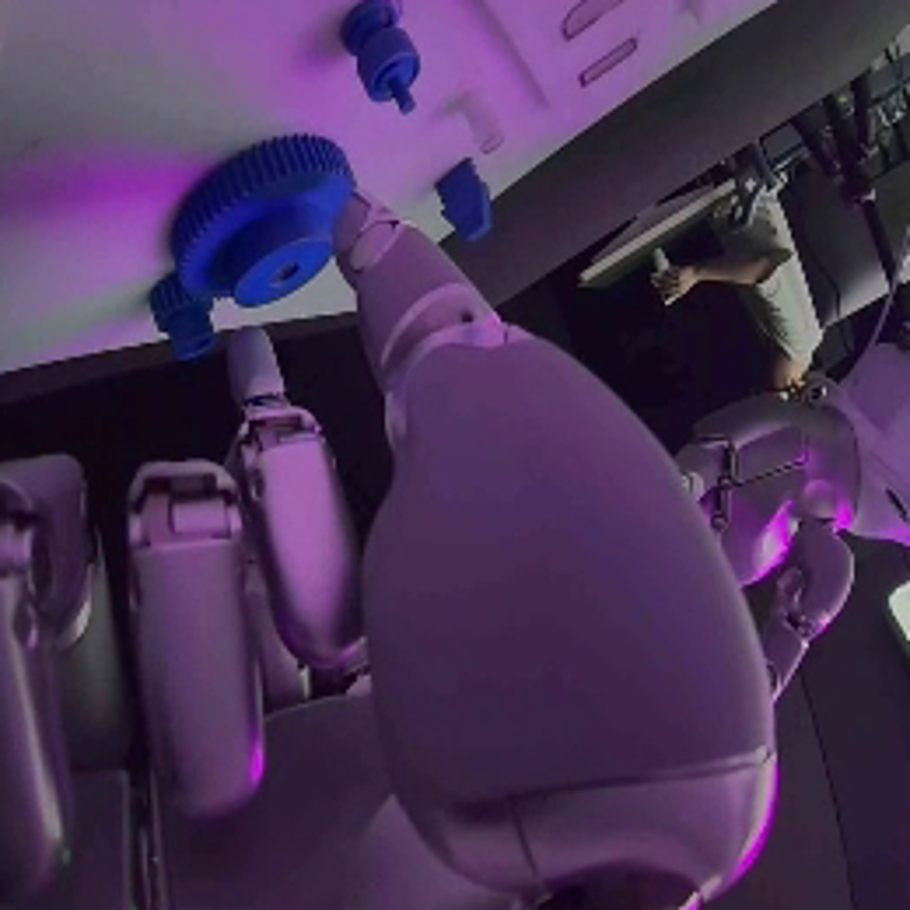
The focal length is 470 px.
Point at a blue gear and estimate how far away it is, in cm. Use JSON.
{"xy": [260, 225], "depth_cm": 12.6}
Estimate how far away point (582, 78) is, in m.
0.158
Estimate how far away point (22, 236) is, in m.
0.088
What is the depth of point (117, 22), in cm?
6.1
